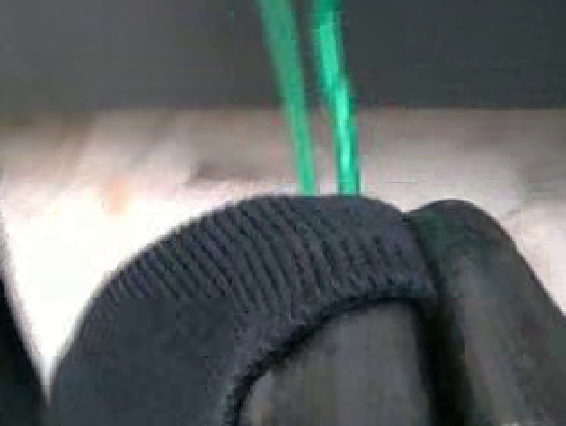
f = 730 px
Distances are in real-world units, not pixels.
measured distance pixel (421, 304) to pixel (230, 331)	0.018 m
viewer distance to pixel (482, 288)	0.066 m
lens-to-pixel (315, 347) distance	0.061 m
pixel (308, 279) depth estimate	0.064 m
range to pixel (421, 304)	0.066 m
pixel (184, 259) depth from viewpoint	0.077 m
